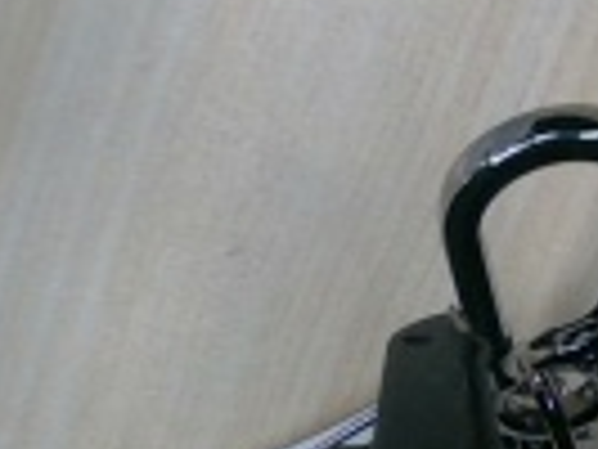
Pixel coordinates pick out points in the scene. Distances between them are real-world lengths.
**Point [33, 24] to point [74, 222], how far?**
about 3.1 centimeters

**how far apart point [559, 168] and point [352, 285]**
about 3.7 centimeters

**Compute the depth of point [559, 168] in camera coordinates.**
about 14.7 centimeters

**Tell me how far into the scene point [330, 347] sits, measured from the camera.**
about 15.7 centimeters

